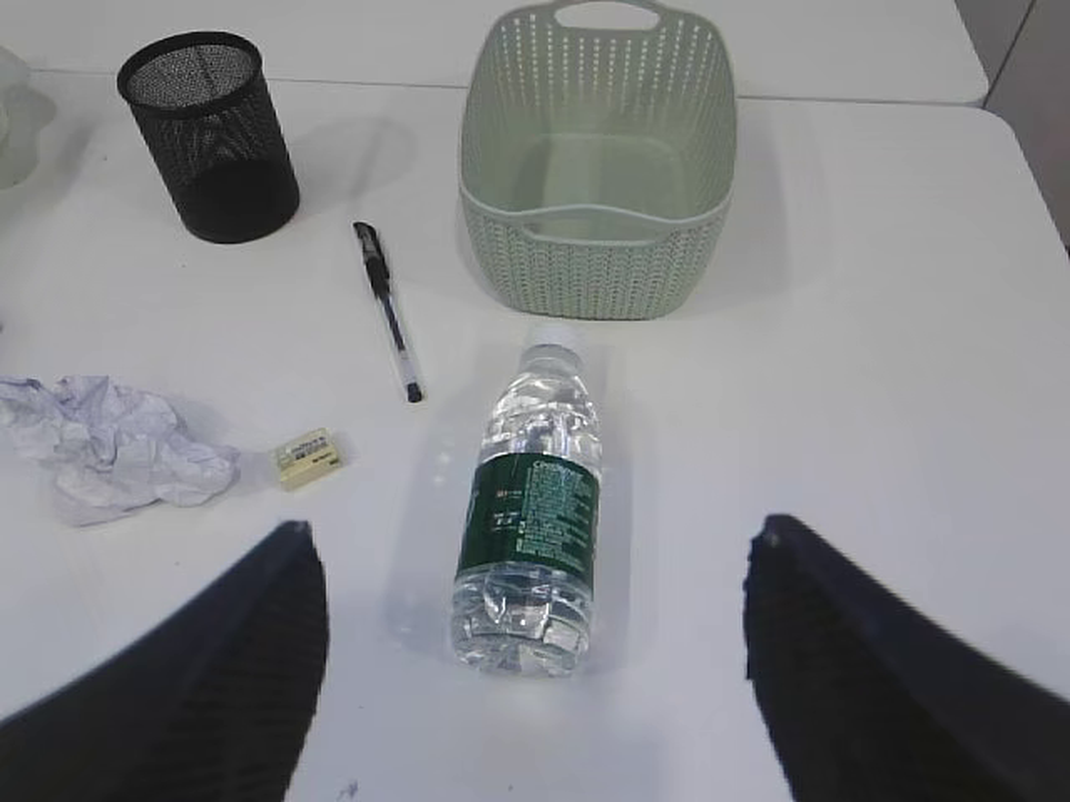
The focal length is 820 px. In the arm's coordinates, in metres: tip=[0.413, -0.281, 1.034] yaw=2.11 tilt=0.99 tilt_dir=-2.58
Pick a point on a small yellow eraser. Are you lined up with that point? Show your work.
Small yellow eraser: pixel (306, 458)
Where the gripper would land if lowered straight down: (537, 770)
Offset right in the picture ≈ -0.118 m
Offset up in the picture ≈ 0.148 m
Picture right, in the arm's axes = (cos(yaw), sin(yaw)) = (cos(2.11), sin(2.11)) = (-0.513, 0.858)
Picture up, in the arm's axes = (-sin(yaw), cos(yaw)) = (-0.858, -0.513)
Move = offset right · picture right + offset up · picture up = -0.118 · (-0.513, 0.858) + 0.148 · (-0.858, -0.513) = (-0.066, -0.177) m
Target = tip + move = (0.413, -0.281) + (-0.066, -0.177) = (0.347, -0.458) m
Distance to move = √((-0.066)² + (-0.177)²) = 0.189 m
Lined up (within 0.02 m)? 0.189 ≥ 0.02, so no
